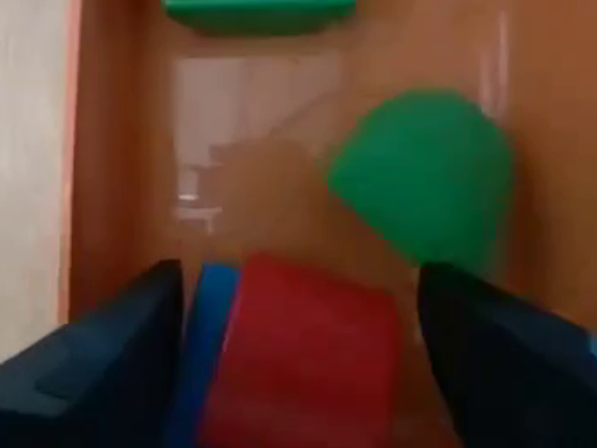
How would you describe where the blue block at x=210, y=349 is, relative to the fingers, on all three gripper axes in centimeters? 1.7 to the left, 0.5 down, 1.0 back
In the eye-in-hand camera, how far vertically is the red block at x=300, y=371 from the gripper's approach line in centimeters? 0.6 down
What's the camera depth reading for the red block at x=300, y=371 in centimeters? 9.7
